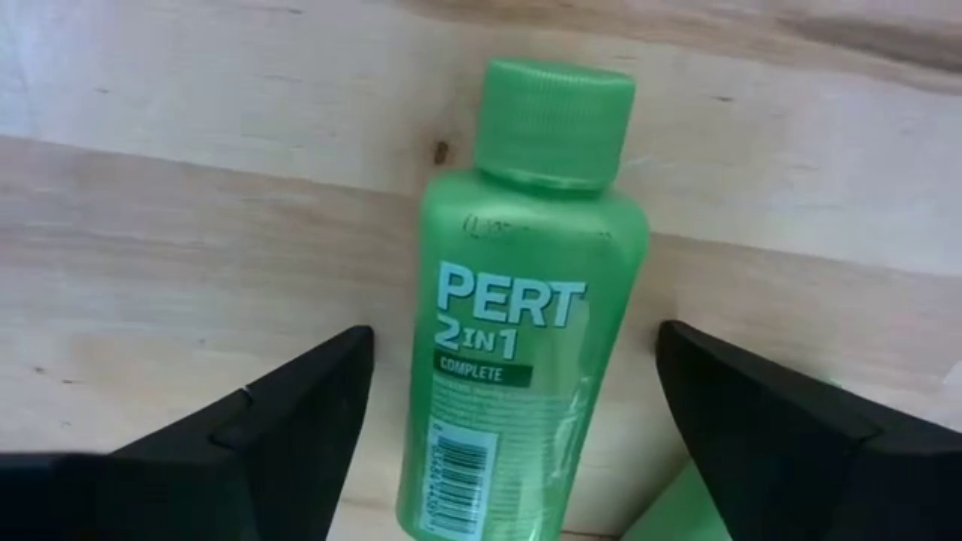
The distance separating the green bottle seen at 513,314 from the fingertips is 4 cm.
